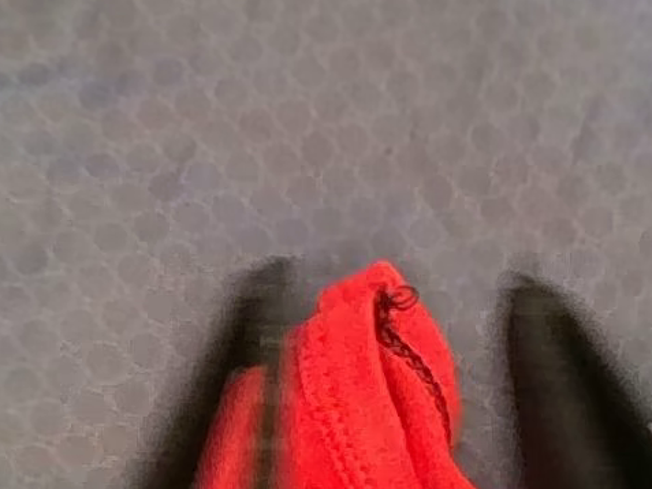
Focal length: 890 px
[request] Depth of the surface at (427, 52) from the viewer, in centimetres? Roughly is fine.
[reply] About 19 cm.
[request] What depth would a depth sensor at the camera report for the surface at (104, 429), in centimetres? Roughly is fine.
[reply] About 17 cm.
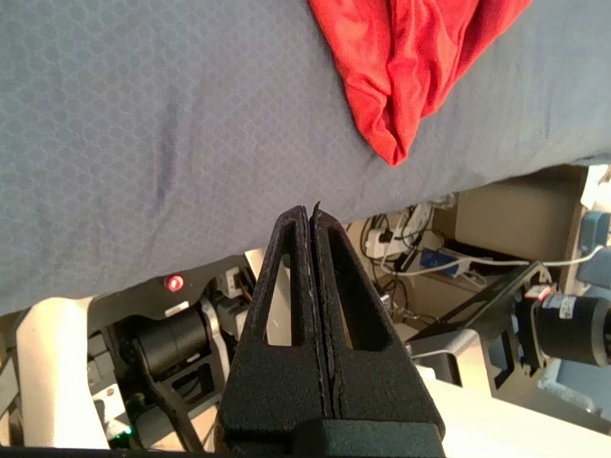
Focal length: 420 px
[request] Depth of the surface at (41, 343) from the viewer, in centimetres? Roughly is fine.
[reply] About 51 cm.
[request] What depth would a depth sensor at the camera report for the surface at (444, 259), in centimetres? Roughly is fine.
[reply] About 145 cm.
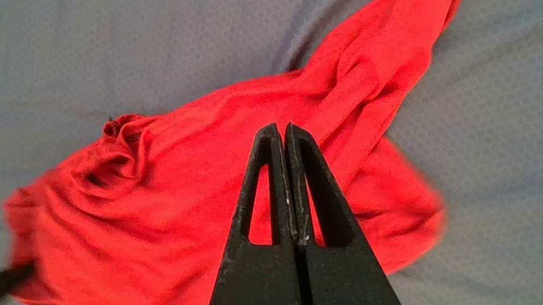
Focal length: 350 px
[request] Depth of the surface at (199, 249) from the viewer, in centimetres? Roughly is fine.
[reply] About 32 cm.
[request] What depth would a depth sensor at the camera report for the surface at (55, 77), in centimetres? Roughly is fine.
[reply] About 37 cm.
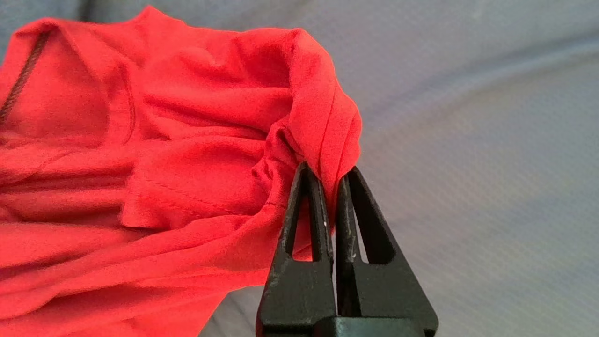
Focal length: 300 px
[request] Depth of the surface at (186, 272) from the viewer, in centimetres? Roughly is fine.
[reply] About 14 cm.
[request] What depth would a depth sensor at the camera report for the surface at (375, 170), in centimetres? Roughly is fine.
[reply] About 21 cm.
